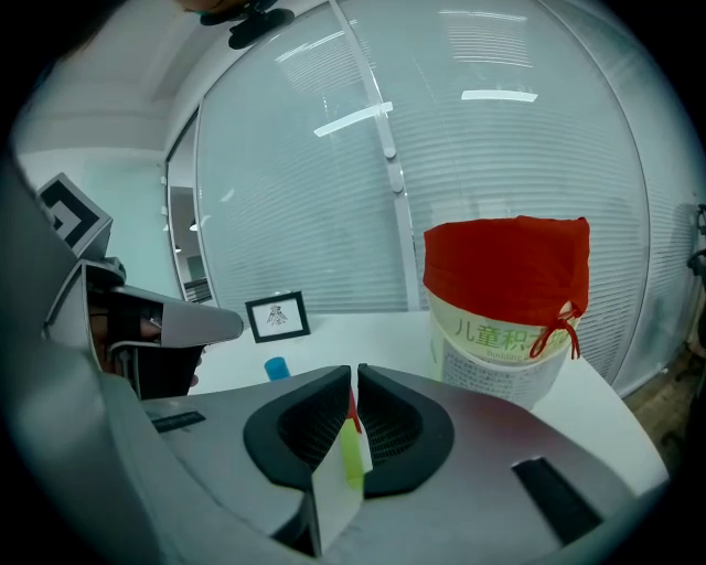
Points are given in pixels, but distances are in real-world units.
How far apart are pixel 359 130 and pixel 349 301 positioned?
0.523 metres

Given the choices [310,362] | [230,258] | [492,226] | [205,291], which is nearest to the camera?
[492,226]

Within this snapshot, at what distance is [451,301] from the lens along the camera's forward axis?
0.423ft

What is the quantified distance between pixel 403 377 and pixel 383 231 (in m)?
0.406

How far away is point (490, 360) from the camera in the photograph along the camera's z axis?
0.103 m

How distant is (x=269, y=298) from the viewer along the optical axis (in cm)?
37.6

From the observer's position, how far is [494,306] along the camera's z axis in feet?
0.312

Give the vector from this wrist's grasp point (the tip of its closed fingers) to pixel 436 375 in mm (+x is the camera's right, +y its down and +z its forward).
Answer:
(104, 59, 63)

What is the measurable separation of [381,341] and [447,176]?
0.424m

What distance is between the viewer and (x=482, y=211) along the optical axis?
33.7cm

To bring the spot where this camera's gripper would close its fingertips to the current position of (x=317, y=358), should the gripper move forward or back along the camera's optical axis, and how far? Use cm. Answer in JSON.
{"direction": "forward", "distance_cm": 18.6}

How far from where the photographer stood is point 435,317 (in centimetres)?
15.9

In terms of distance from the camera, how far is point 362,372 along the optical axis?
0.095 metres

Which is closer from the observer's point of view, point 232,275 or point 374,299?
point 374,299

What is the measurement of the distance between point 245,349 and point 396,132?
0.683 metres

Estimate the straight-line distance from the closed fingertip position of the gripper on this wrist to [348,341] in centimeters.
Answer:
23.9

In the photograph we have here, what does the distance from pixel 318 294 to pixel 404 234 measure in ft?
1.111

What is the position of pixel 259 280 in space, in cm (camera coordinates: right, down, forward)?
(-40.1, -0.3, 65.0)

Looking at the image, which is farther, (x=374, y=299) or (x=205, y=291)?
(x=205, y=291)

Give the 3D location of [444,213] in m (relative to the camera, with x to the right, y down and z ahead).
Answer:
(0.226, -0.172, 0.373)

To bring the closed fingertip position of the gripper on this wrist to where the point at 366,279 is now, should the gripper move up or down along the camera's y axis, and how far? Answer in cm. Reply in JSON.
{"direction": "up", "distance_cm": 5.8}

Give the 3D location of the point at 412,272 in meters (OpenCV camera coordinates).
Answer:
(0.151, -0.025, 0.422)

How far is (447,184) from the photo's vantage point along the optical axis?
1.152ft

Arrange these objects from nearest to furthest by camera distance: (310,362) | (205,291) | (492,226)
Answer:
(492,226), (310,362), (205,291)

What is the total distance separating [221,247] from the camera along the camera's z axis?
27.70 inches

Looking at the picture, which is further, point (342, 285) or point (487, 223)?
point (342, 285)

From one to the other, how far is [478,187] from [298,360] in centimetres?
56.8
